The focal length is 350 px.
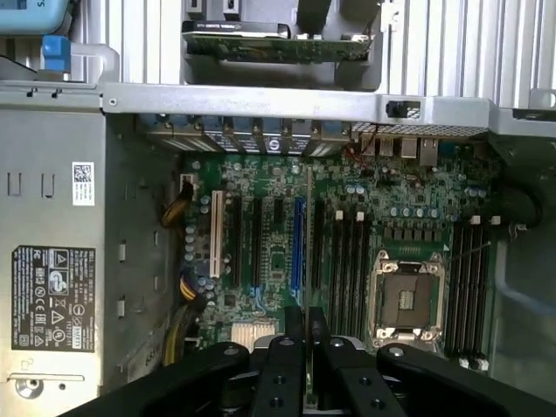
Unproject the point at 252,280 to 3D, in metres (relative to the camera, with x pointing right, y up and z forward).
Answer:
(-0.026, -0.072, 0.345)

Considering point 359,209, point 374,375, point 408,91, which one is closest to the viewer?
point 374,375

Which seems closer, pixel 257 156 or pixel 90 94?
pixel 90 94

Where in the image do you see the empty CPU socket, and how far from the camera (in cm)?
[407,302], 35.2 cm

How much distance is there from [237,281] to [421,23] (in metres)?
0.334

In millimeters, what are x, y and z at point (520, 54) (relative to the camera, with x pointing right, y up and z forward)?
(260, 165, 367)

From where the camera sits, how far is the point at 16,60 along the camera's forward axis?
36.1cm

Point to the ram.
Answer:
(309,226)

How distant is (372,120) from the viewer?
0.646 feet

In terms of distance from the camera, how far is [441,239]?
1.150ft

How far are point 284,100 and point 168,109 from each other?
6.6 centimetres

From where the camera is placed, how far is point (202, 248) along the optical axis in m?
0.351

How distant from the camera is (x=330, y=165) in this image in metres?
0.348

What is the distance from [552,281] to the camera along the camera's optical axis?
0.284 m

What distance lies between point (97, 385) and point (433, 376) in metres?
0.204

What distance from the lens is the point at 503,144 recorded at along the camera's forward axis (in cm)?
28.1

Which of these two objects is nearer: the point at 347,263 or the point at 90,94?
the point at 90,94

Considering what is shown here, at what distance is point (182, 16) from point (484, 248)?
395 millimetres

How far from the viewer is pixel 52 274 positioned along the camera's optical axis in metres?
0.203
